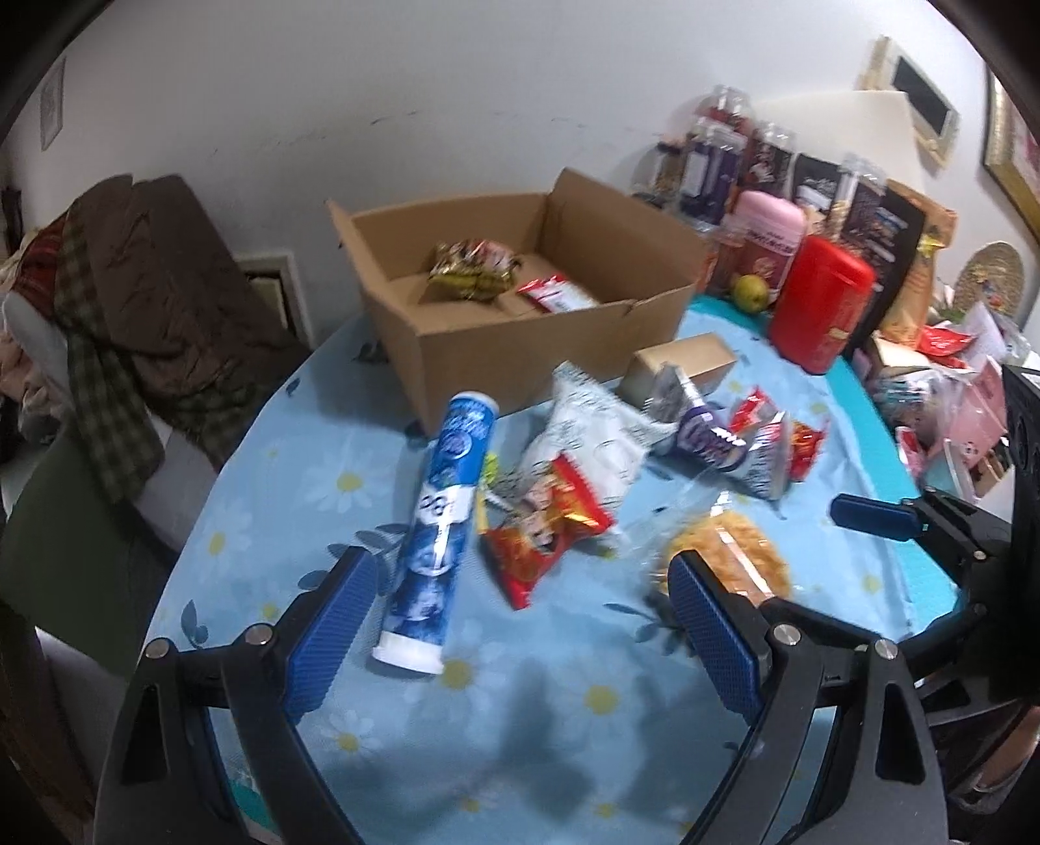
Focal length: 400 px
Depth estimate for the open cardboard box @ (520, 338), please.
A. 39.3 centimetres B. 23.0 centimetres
B. 23.0 centimetres

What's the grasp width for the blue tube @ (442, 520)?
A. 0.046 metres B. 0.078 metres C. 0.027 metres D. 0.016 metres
C. 0.027 metres

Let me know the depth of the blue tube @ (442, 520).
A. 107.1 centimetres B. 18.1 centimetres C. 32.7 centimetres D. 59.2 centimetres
B. 18.1 centimetres

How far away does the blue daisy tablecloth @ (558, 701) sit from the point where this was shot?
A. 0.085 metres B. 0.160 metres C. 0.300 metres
B. 0.160 metres

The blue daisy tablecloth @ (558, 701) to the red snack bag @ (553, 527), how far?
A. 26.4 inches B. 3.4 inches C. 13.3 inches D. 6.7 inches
B. 3.4 inches

